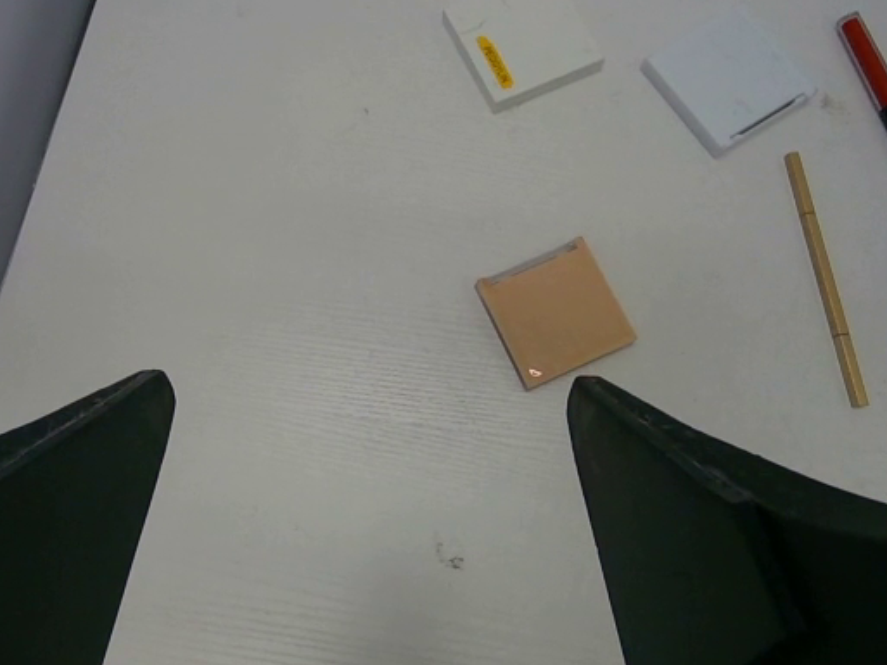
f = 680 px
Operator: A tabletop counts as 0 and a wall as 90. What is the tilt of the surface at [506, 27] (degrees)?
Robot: 0
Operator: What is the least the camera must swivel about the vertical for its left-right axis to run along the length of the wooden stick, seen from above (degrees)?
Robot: 83
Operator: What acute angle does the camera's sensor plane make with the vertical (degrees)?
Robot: 77
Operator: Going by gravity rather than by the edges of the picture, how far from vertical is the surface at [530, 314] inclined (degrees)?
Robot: 89
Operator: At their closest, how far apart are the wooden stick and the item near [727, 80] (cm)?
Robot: 2.1
